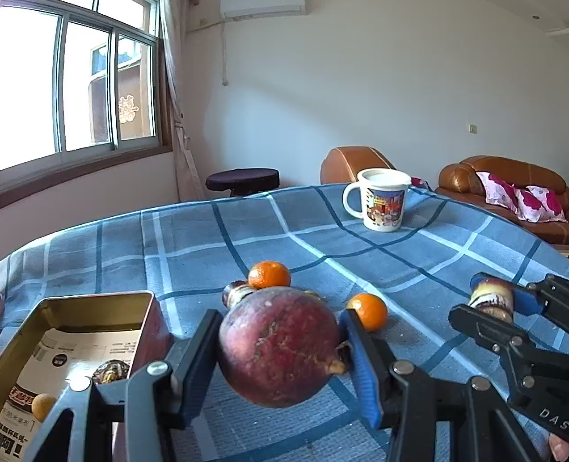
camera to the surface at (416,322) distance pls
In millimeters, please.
227
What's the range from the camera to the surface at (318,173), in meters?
2.526
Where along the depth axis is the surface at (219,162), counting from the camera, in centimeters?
253.4
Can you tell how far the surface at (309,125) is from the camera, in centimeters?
236.9
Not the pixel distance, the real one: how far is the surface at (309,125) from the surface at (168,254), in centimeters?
227.2
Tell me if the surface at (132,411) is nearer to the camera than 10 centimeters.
Yep
